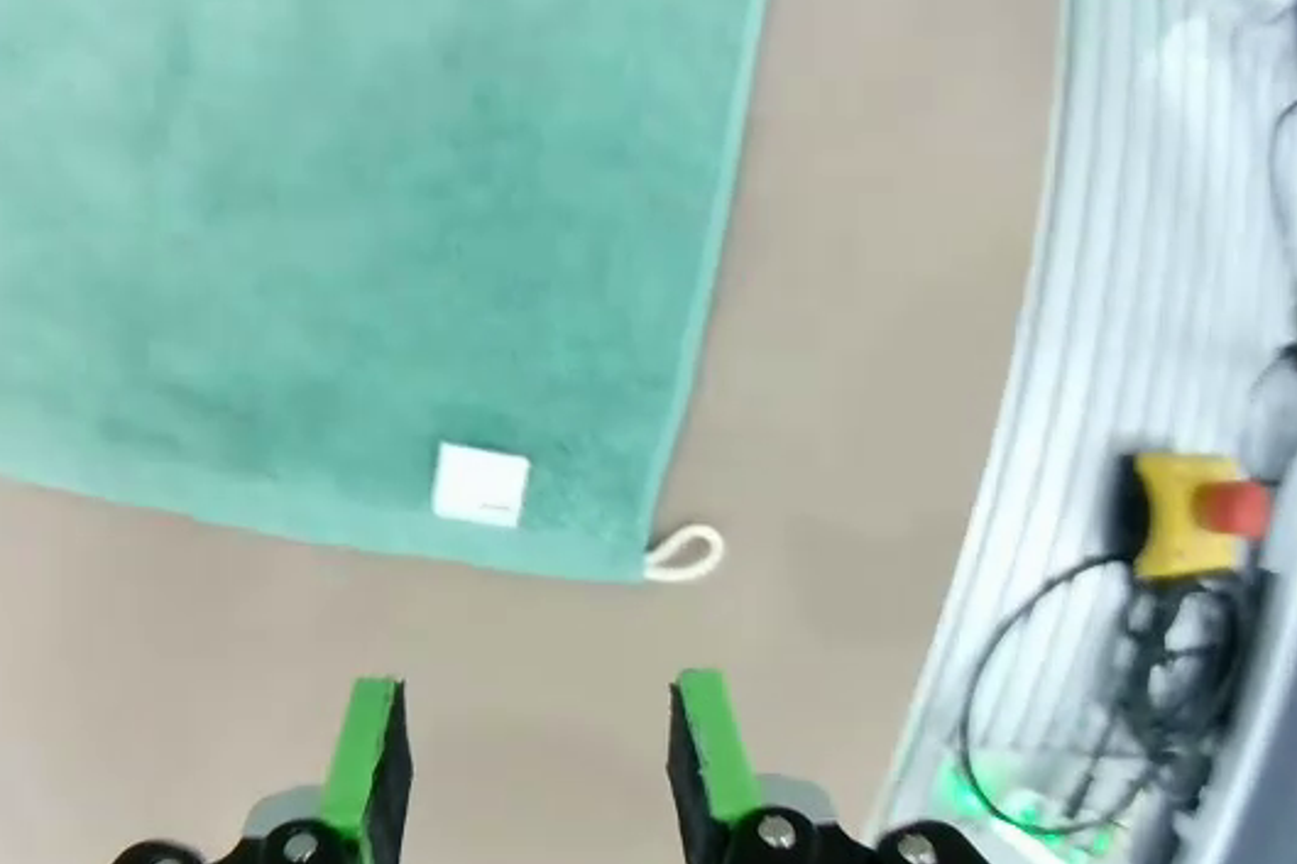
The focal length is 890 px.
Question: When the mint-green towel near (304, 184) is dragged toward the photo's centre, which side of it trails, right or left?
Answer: left

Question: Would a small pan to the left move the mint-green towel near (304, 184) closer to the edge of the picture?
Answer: no

